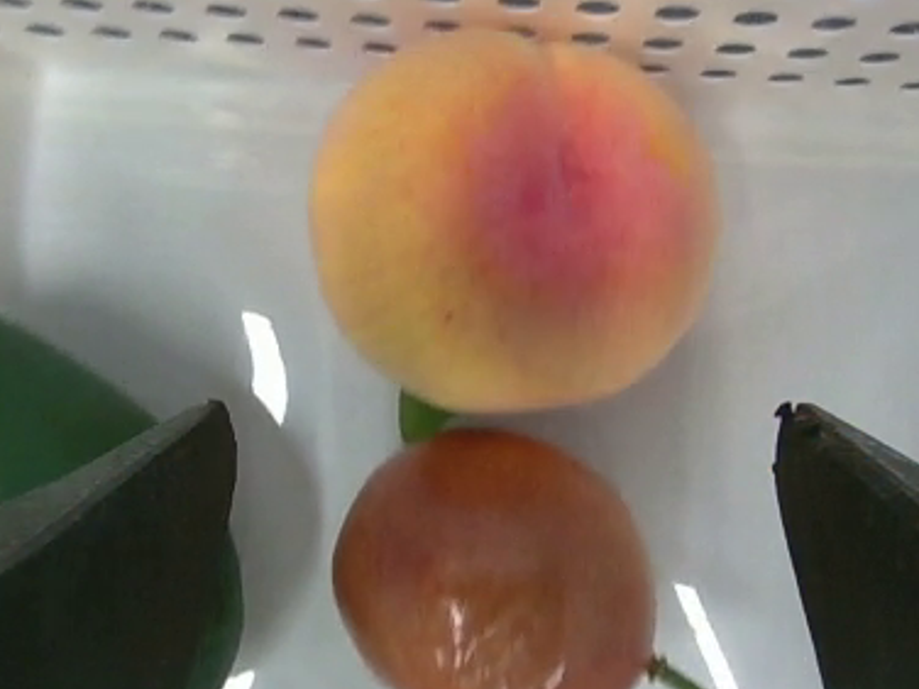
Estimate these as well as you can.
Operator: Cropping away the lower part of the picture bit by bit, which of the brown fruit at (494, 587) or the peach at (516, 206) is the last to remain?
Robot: The peach
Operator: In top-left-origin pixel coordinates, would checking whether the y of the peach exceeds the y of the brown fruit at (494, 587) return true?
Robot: No
